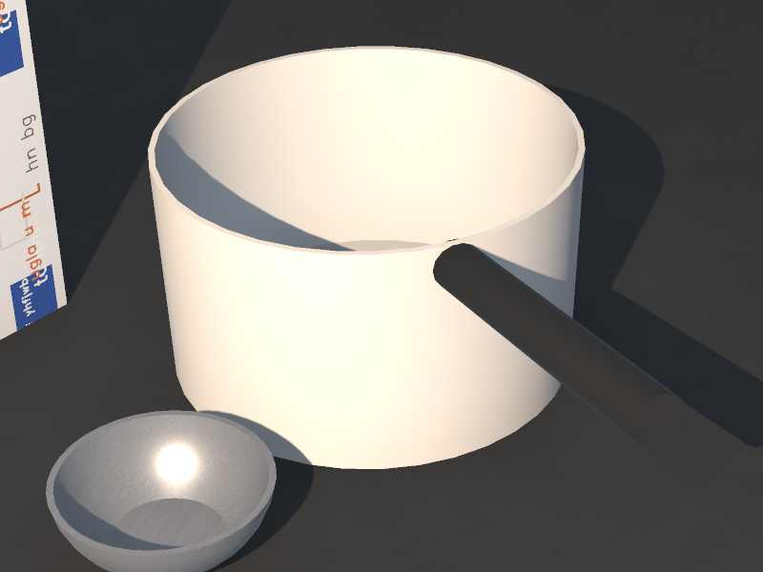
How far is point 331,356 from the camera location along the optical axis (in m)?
0.788

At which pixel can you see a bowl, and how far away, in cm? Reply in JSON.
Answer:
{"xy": [162, 491], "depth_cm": 80.2}

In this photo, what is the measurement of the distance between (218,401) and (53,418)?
0.083m

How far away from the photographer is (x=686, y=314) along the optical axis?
92.1cm

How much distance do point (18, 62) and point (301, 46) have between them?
1.177 feet

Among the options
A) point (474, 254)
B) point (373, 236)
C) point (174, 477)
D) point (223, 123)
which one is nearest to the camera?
point (474, 254)

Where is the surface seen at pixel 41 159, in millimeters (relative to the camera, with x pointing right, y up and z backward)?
(-165, 61, -891)

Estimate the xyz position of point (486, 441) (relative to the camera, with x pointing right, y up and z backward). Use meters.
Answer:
(0.048, -0.071, -0.832)

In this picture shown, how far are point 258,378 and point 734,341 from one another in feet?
0.805

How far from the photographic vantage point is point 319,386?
0.799 meters

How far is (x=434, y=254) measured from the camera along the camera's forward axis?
30.00 inches

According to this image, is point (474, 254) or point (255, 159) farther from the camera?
point (255, 159)

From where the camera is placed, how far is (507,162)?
0.922 m

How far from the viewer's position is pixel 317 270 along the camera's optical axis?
0.764m

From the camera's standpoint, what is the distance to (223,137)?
0.911 metres

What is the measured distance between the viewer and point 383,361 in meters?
0.788

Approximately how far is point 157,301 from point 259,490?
0.193 meters

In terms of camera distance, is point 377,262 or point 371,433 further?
point 371,433
